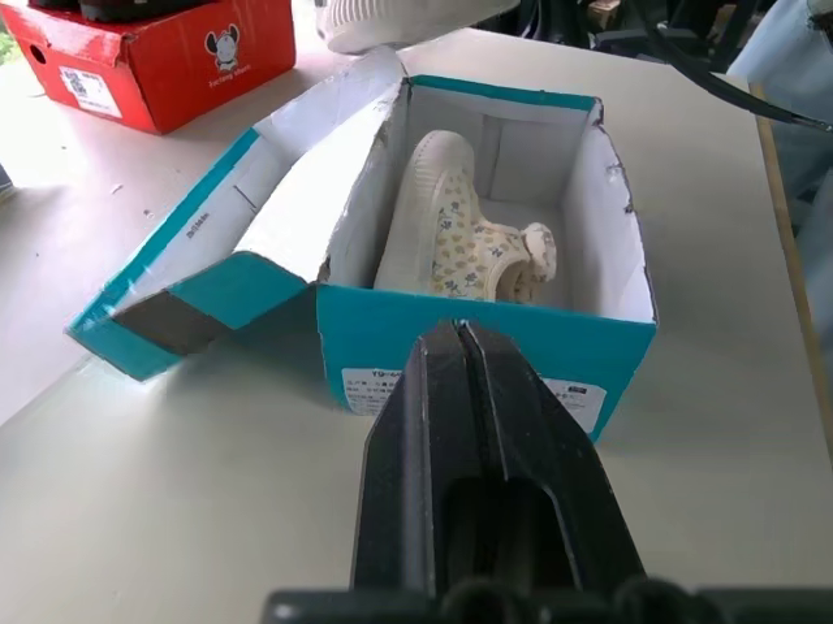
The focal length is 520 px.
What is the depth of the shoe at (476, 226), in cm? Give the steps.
Real size ≈ 8.8 cm
Edge pixels: (396, 205), (555, 247)
Size in pixels = √((555 - 396)² + (247 - 205)²) = 164 px
Depth = focal length · real size / size in pixels = 520 · 8.8 / 164 = 27.9 cm
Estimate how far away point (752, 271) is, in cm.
35.5
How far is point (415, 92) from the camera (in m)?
0.33
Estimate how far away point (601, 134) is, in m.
0.30
